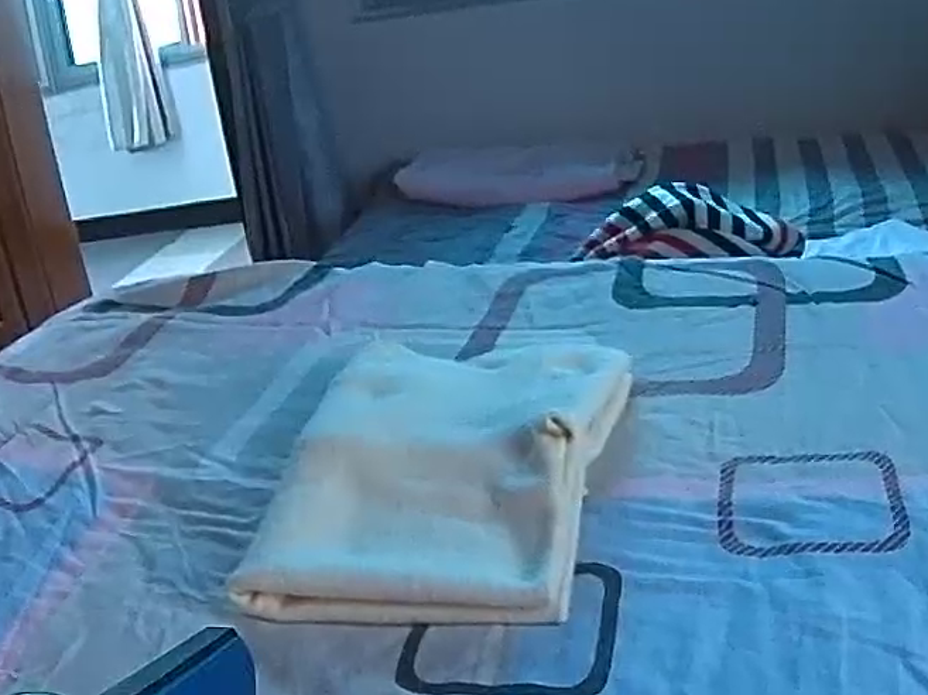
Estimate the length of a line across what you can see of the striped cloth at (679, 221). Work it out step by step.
True size ≈ 26.0 cm
Edge pixels: (603, 221), (786, 221)
Apparent size = 786 − 603 = 183 px
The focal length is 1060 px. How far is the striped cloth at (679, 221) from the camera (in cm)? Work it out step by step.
Distance from the camera = focal length × true size / apparent size = 1060 × 26.0 / 183 = 150.6 cm
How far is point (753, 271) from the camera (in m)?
0.919
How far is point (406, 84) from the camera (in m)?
2.407
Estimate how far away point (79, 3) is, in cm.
401.6
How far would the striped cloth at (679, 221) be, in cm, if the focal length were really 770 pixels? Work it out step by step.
Distance from the camera = focal length × true size / apparent size = 770 × 26.0 / 183 = 109.4 cm
